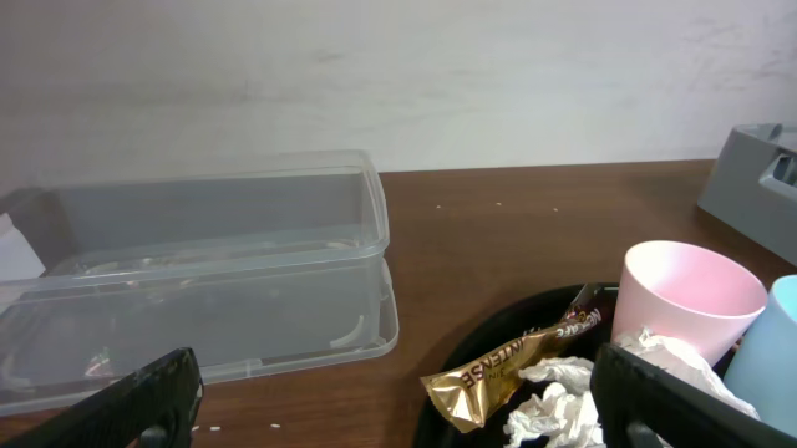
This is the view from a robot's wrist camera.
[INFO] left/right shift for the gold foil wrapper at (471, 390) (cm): right: 4
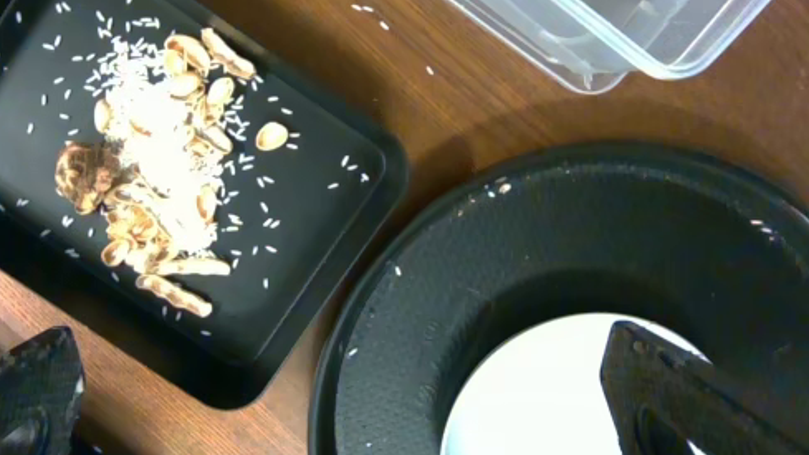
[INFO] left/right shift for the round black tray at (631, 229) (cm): right: 18
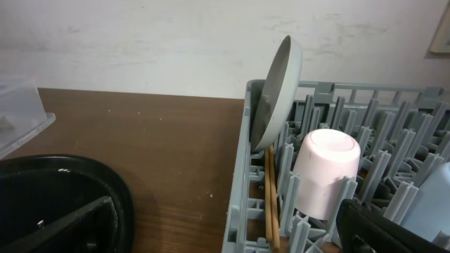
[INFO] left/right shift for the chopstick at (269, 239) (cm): right: 5
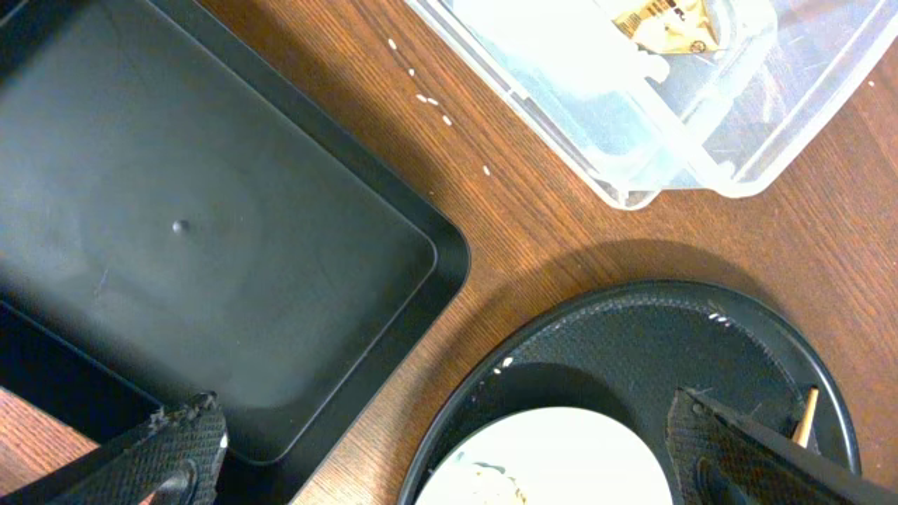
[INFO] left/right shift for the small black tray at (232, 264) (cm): left: 12
